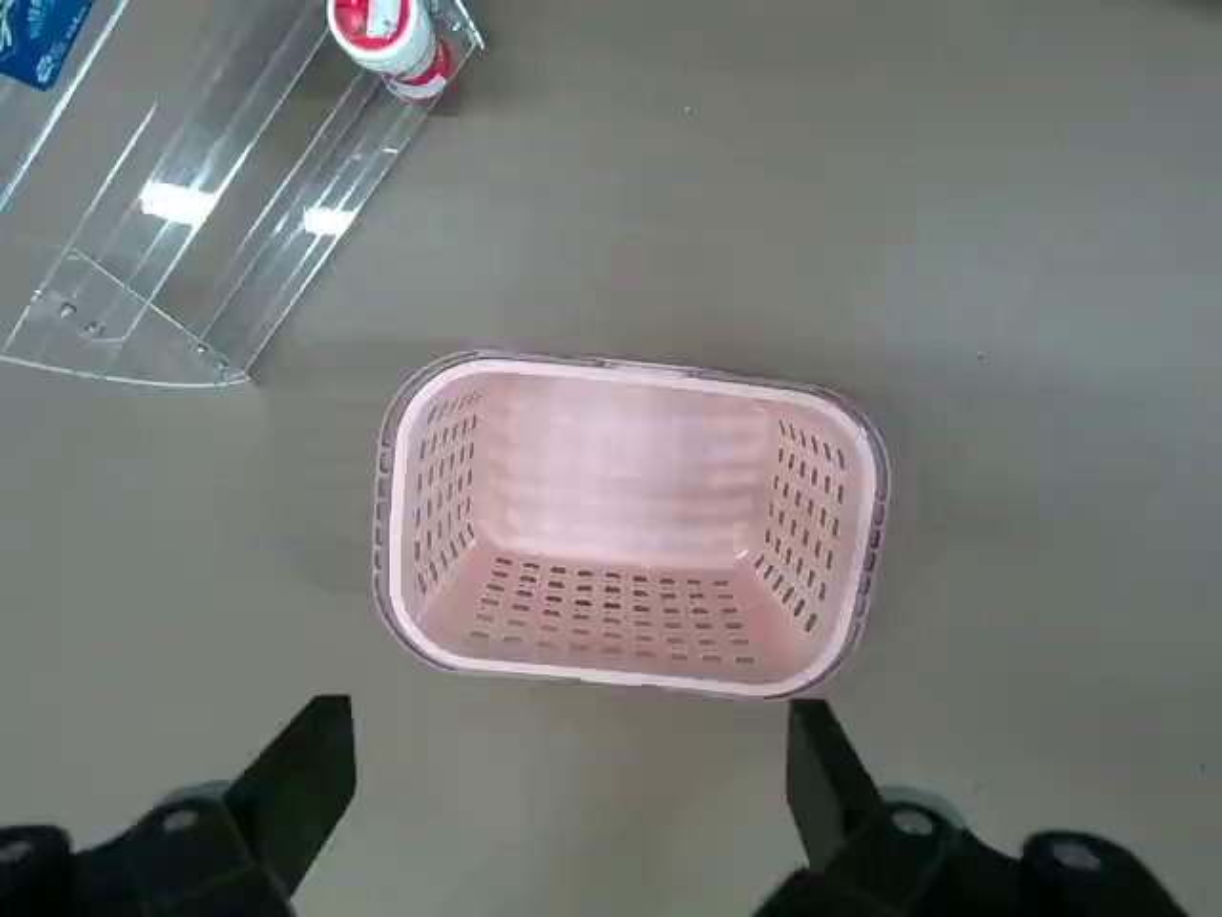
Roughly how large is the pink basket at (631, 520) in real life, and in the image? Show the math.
Physical span ≈ 30.1 cm
Edge pixels: (374, 500), (880, 546)
Apparent span = sqrt((880 - 374)^2 + (546 - 500)^2) = 508 px
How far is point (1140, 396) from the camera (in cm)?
60.3
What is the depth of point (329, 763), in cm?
13.1
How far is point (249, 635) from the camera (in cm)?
63.5
